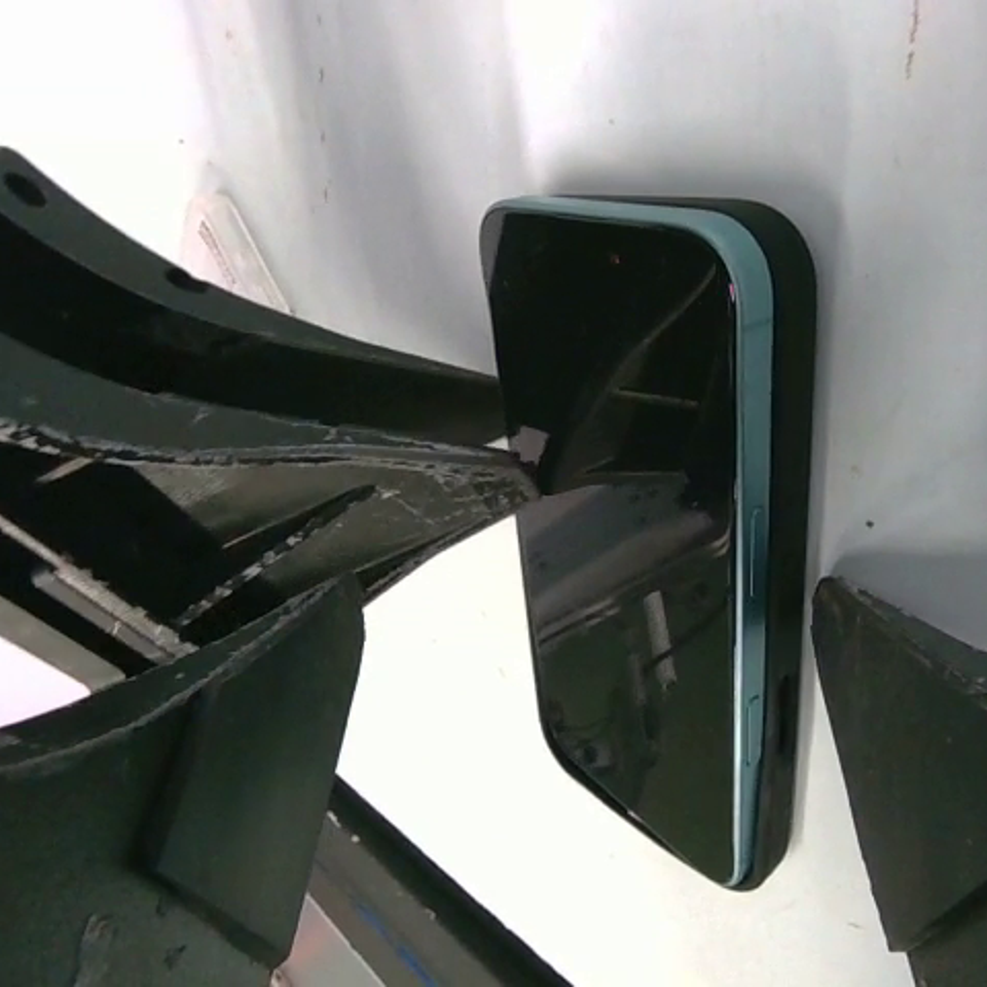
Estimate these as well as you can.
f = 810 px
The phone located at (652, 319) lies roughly 5.0 cm from the fingertips.
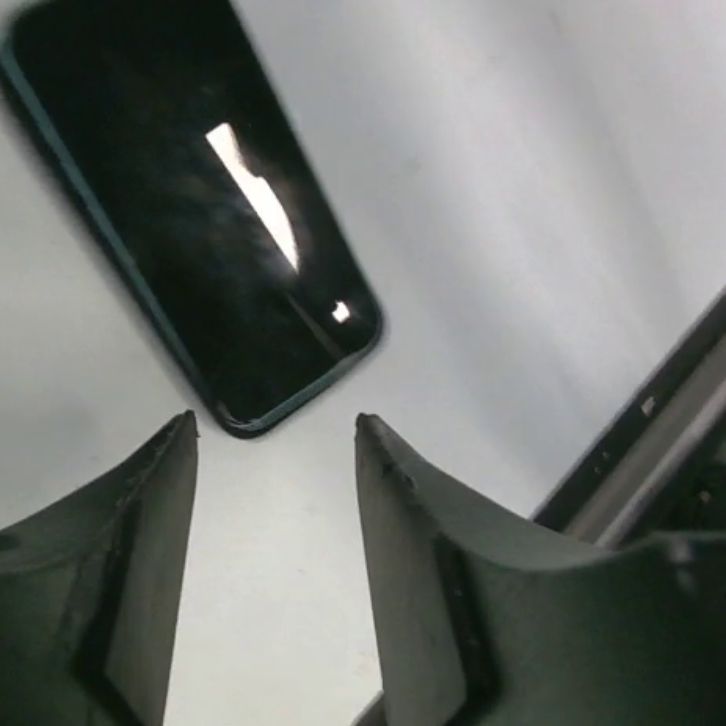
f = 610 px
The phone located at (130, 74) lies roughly 12.4 cm from the fingertips.
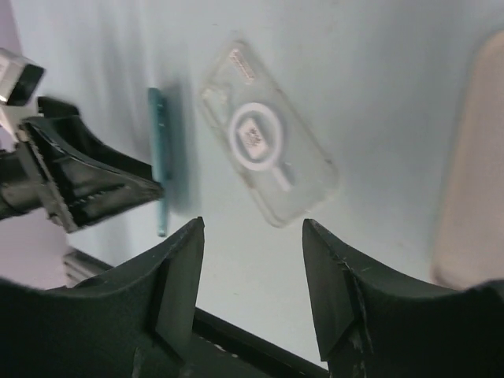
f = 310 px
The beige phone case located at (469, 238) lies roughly 13.3 cm from the fingertips.
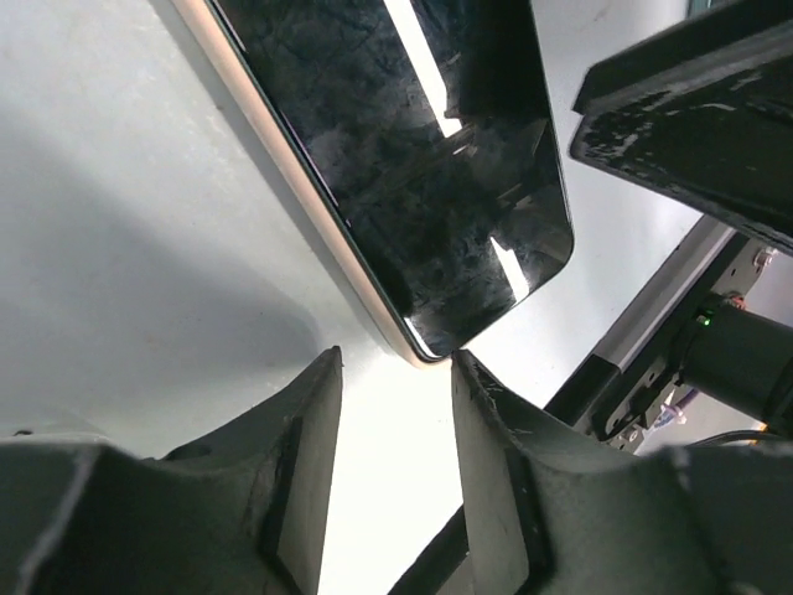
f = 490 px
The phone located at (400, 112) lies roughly 7.1 cm from the fingertips.
